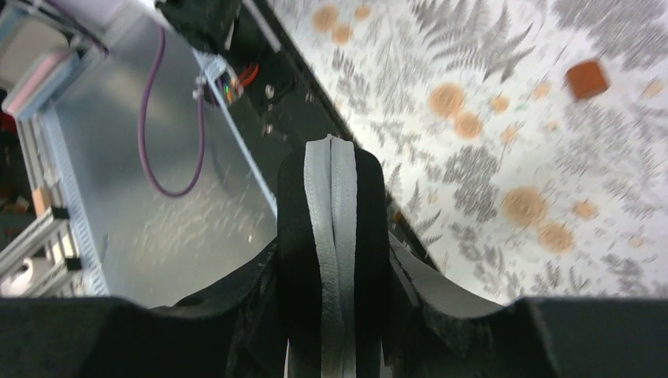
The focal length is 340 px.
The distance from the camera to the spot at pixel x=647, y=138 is 321 mm.
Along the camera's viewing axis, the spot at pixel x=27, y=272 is 626 mm out.
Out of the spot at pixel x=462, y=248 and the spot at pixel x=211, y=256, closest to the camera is the spot at pixel x=462, y=248.
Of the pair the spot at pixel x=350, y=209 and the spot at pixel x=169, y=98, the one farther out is the spot at pixel x=169, y=98.
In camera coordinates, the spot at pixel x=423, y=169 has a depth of 396 mm.
